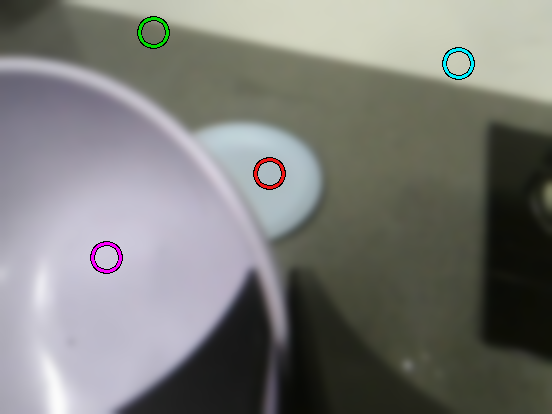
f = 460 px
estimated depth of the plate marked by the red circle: 25in
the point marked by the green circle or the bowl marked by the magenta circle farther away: the point marked by the green circle
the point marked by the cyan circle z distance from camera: 32in
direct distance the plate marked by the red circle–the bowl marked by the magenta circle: 19in
